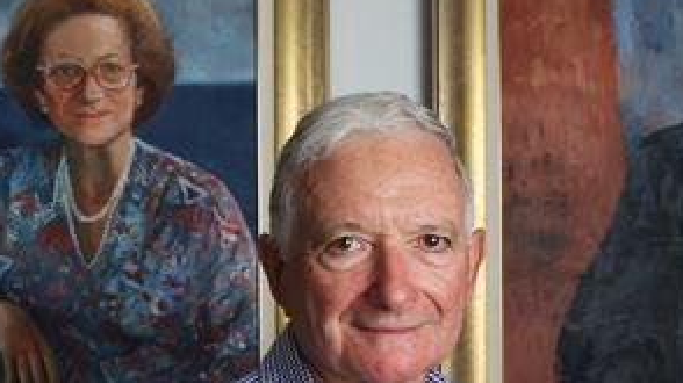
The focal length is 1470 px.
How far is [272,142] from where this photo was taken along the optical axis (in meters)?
2.12

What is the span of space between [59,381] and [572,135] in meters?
0.82

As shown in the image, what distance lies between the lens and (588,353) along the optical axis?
2124 mm

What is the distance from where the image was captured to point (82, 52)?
84.1 inches

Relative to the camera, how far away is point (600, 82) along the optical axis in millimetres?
2130

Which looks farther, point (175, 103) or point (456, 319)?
point (175, 103)

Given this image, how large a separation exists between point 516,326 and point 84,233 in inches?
25.2

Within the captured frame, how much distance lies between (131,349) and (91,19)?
48 cm

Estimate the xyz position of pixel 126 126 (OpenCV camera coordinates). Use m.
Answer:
(-0.31, -0.09, 2.13)

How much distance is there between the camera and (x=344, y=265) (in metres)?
1.44

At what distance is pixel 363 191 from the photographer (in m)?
1.43

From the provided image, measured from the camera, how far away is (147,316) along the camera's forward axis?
212 centimetres

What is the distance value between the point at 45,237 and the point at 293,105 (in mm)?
406

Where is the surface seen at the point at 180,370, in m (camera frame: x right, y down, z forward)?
(-0.23, 0.26, 2.12)

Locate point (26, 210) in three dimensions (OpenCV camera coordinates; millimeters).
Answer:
(-454, 27, 2129)

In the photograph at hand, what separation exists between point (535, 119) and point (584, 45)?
0.42 feet

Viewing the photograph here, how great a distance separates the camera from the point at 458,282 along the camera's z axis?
1.49 m

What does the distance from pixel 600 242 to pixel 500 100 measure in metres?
0.25

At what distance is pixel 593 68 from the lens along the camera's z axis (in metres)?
2.13

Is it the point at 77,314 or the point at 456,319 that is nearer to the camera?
the point at 456,319

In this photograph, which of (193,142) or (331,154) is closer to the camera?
(331,154)
